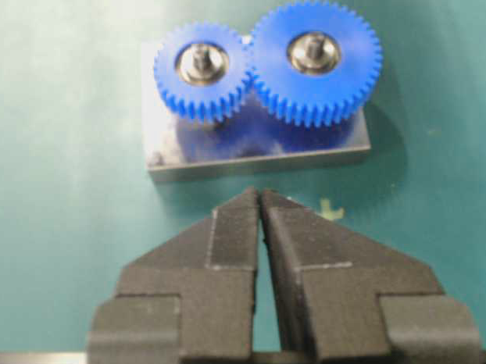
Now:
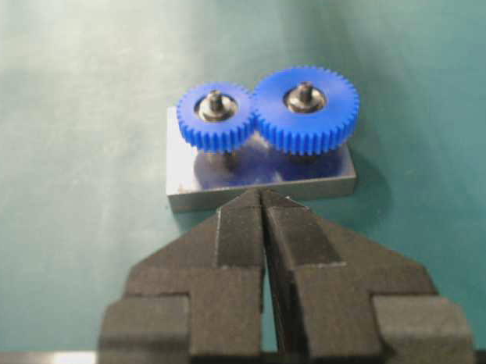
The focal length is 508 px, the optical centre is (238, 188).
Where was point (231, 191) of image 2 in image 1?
[223, 166]
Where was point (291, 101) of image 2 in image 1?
[296, 54]
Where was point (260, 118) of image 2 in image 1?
[258, 81]
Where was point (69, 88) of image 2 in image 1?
[19, 6]
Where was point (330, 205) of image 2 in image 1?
[337, 176]
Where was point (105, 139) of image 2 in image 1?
[68, 81]
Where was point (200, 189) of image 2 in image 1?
[185, 162]
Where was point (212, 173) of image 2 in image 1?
[198, 141]
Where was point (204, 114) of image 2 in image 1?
[187, 73]
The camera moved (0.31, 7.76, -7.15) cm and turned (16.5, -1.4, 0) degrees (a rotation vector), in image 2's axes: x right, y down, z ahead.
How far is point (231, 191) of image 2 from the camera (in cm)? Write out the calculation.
Same point in image 1: (223, 166)
Lens distortion: small
Without the rotation = (223, 166) rotated by (-16.5, 1.4, 0) degrees = (235, 315)
Disparity in y = 315 − 191 = 124 px
Pixels from centre = 315 − 188 = 127 px
Depth = (focal length × move down − pixels from centre × move ahead) ÷ disparity = (508 × 7.76 − 127 × (-7.15)) ÷ 124 = (3942.08 − (-908.05)) ÷ 124 = 4850.13 ÷ 124 = 39.1 cm
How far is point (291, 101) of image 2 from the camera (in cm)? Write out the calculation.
Same point in image 1: (296, 54)
Lens distortion: small
Without the rotation = (296, 54) rotated by (-16.5, 1.4, 0) degrees = (307, 203)
Disparity in y = 203 − 101 = 102 px
Pixels from centre = 203 − 188 = 15 px
Depth = (focal length × move down − pixels from centre × move ahead) ÷ disparity = (508 × 7.76 − 15 × (-7.15)) ÷ 102 = (3942.08 − (-107.25)) ÷ 102 = 4049.33 ÷ 102 = 39.7 cm
